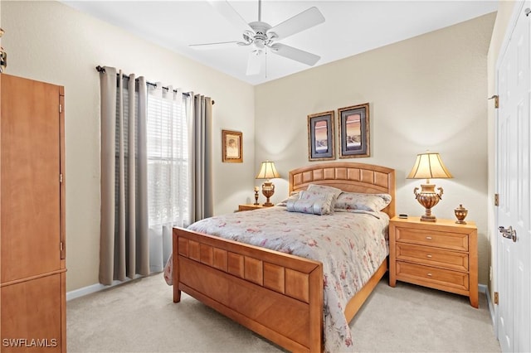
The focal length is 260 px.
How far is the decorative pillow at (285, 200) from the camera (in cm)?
367.6
